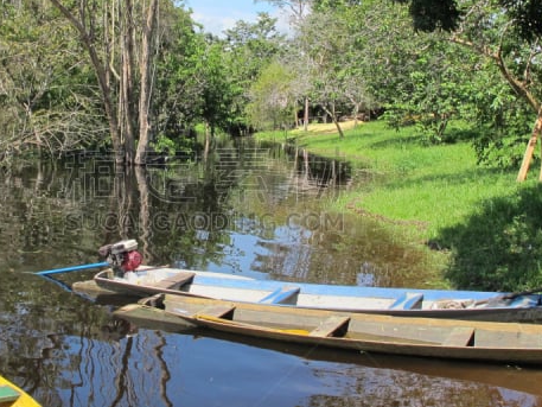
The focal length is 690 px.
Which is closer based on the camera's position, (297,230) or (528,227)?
(528,227)

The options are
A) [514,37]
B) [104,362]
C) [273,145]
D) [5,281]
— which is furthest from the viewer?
[273,145]

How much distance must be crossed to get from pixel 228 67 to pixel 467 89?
95.6 feet

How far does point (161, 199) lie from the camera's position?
21.1 metres

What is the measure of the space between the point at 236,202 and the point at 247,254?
7.31 metres

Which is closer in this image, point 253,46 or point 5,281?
point 5,281

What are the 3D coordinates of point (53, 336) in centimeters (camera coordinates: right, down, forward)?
(-269, 165, 838)

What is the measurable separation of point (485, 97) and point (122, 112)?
58.2ft

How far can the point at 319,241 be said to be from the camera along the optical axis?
47.4 feet

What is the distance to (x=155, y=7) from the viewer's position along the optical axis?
28366 mm

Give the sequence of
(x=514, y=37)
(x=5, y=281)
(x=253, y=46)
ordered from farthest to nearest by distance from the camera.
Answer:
1. (x=253, y=46)
2. (x=514, y=37)
3. (x=5, y=281)

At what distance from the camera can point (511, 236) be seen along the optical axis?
11662mm

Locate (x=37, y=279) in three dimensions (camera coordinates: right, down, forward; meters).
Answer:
(-3.78, 1.23, 10.91)

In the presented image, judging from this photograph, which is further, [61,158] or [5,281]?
[61,158]

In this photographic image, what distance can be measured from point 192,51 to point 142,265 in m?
28.5

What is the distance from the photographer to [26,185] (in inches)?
925

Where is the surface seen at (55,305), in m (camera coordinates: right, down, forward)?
(-3.07, 1.46, 9.62)

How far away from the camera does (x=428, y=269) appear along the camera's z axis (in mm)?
11676

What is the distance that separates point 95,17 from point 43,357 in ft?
81.7

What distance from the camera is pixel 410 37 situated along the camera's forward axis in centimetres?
1780

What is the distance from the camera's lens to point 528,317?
802 cm

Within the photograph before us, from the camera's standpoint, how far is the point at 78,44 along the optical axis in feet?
97.9

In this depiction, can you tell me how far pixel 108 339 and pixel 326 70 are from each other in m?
31.1
